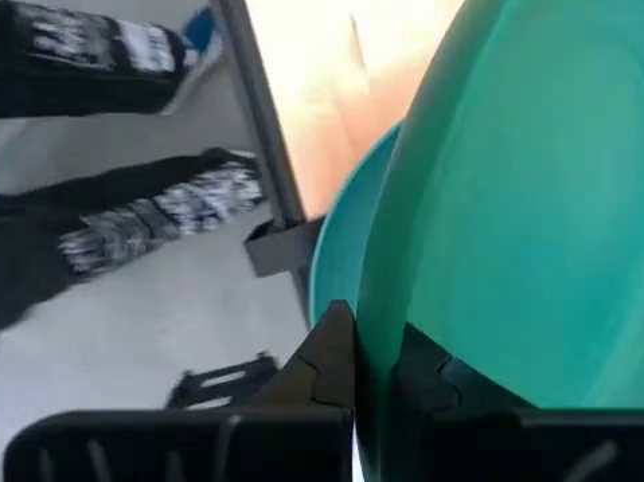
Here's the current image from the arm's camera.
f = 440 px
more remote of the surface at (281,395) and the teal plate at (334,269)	The teal plate at (334,269).
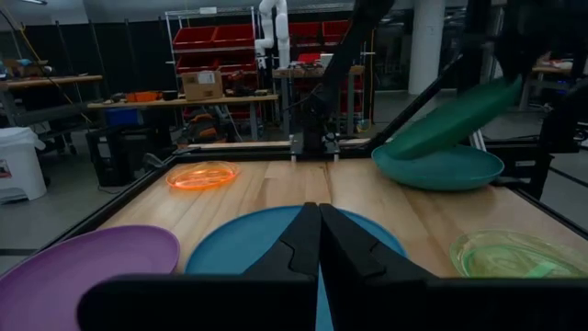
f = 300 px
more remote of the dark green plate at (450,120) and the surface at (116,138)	The surface at (116,138).
